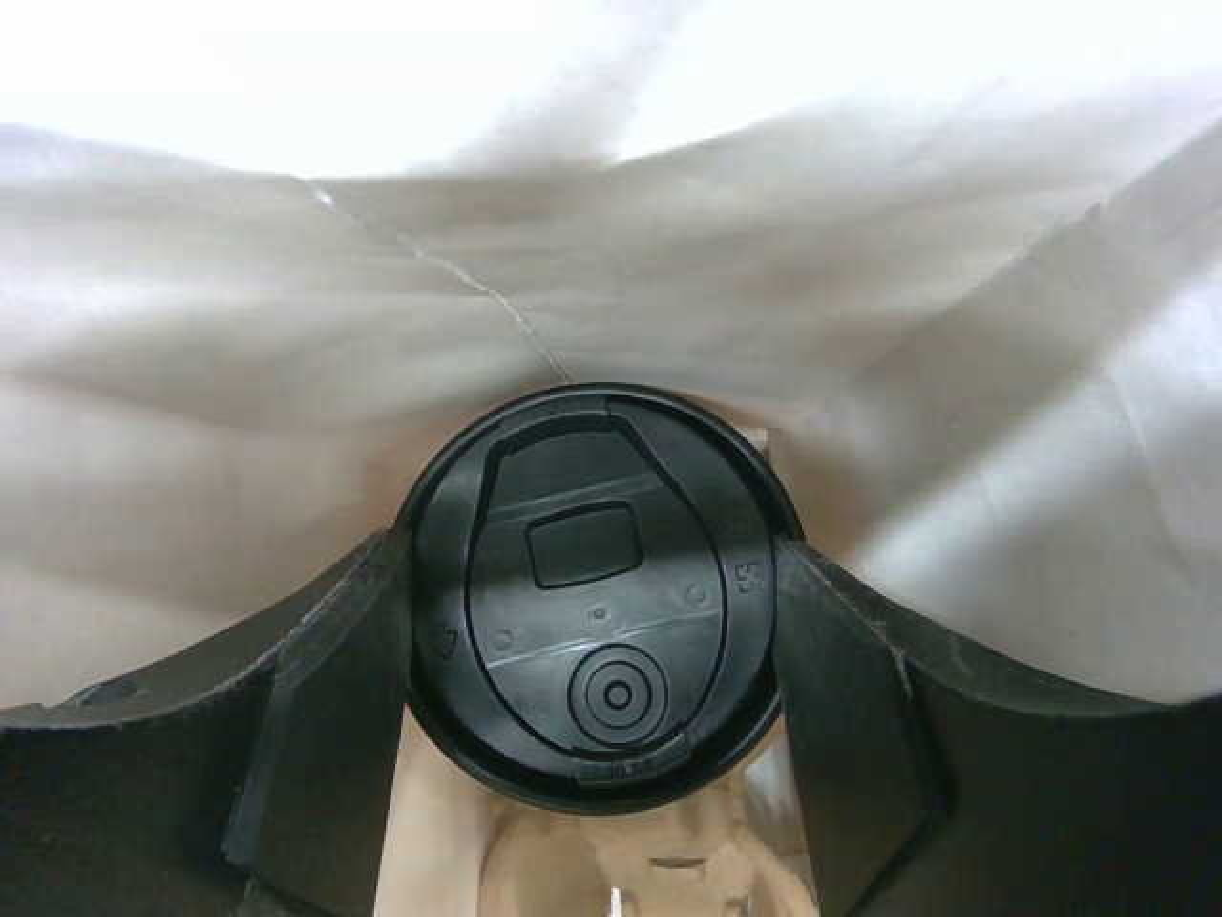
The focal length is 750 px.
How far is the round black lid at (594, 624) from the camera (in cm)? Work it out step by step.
Real span ≈ 7.9 cm
Opposite edges: (594, 388), (594, 809)
Span in the image = 809 − 388 = 421 px
Distance from the camera = focal length × real span ÷ span in the image = 750 × 7.9 ÷ 421 = 14.1 cm
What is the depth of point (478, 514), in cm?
14.4
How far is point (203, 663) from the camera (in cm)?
8.4
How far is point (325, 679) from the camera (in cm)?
9.2
